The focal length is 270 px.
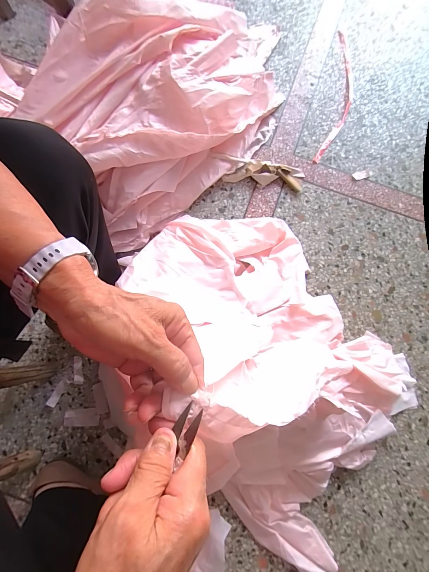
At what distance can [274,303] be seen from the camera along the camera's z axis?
1.818 feet

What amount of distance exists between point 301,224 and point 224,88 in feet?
1.16

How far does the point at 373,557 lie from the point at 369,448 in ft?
0.65

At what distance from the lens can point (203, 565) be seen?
50.8cm

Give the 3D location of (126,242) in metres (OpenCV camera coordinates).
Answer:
(-0.205, -0.101, 0.627)

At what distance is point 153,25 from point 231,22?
0.758 feet

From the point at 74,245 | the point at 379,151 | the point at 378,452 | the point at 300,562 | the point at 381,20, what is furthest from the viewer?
the point at 381,20

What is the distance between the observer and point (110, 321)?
7.59 inches

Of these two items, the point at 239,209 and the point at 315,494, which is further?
the point at 239,209

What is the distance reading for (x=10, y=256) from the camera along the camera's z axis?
7.91 inches

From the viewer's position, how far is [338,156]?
0.74m

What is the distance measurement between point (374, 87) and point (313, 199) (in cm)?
41.1

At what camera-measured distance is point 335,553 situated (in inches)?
21.37

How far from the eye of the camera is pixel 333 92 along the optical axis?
2.530ft

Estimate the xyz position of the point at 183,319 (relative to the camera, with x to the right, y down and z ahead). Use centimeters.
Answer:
(-2.6, 2.9, 23.0)

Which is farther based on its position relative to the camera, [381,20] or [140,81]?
[381,20]

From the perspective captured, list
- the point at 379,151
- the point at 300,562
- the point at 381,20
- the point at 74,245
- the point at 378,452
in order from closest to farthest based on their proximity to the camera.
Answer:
the point at 74,245
the point at 300,562
the point at 378,452
the point at 379,151
the point at 381,20

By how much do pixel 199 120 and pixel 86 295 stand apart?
20.41 inches

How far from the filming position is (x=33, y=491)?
46.7 cm

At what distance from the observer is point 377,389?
0.57m

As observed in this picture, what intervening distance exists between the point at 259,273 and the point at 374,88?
68.7 cm

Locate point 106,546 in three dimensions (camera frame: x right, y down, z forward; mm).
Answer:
(-59, 141, 146)

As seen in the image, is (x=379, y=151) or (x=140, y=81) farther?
(x=379, y=151)
